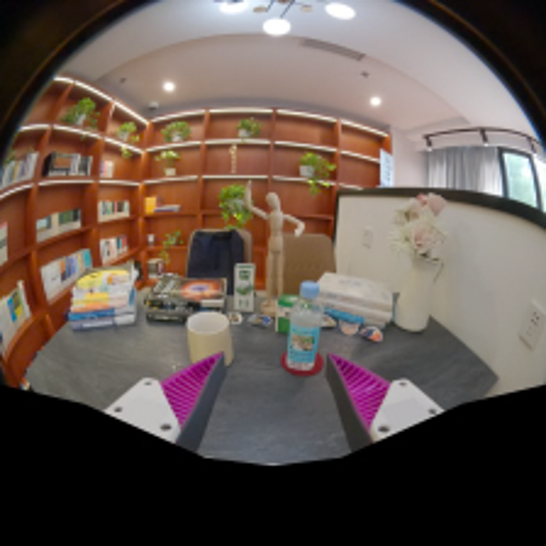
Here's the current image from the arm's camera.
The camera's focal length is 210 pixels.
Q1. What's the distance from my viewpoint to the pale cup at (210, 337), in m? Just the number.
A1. 0.339

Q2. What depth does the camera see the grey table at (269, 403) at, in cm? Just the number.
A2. 29.8

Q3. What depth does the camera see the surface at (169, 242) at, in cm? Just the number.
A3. 239.7

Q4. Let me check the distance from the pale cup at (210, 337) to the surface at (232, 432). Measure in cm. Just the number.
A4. 16.5

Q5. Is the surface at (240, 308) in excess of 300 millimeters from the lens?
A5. Yes

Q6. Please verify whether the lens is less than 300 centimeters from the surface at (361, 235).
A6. Yes

